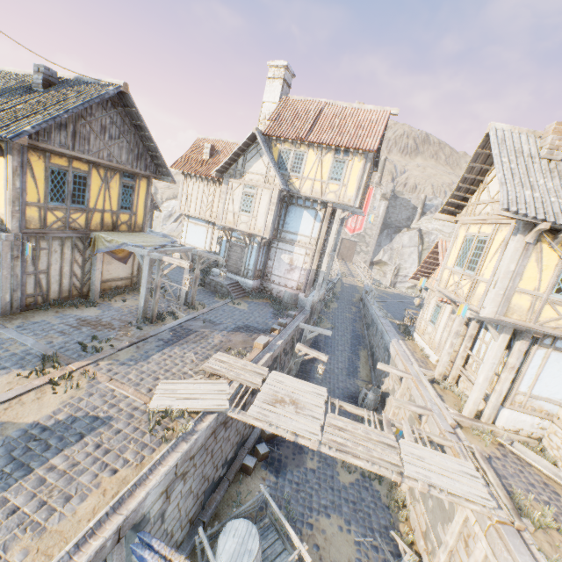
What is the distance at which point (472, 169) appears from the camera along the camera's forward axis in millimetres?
10508

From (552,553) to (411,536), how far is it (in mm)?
3807

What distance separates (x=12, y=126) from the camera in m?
8.55

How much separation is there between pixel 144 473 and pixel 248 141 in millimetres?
16697

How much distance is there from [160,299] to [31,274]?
209 inches

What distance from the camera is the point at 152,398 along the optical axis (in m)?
7.70

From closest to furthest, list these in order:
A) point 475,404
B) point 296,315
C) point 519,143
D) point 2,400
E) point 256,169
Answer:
point 2,400
point 519,143
point 475,404
point 296,315
point 256,169

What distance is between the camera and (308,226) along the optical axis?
17812 millimetres

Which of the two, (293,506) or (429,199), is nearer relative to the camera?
(293,506)

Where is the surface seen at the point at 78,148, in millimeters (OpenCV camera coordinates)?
(-7439, -4857, 10328)

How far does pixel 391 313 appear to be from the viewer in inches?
898

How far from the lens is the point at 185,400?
7.71m

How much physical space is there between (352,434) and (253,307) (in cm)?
988

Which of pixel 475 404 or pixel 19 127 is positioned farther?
pixel 475 404

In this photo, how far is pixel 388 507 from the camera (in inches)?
386

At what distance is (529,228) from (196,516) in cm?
1232

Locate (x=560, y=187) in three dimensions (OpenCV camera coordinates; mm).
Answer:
(8102, -2709, 8141)

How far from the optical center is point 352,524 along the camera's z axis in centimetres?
895

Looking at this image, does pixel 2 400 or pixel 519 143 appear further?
pixel 519 143

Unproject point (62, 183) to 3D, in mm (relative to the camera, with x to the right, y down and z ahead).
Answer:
(-8099, -3634, 10430)

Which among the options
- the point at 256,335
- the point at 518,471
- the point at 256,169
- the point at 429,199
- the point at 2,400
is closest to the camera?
the point at 2,400

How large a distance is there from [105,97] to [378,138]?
42.9 ft

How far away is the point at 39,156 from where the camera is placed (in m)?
9.52
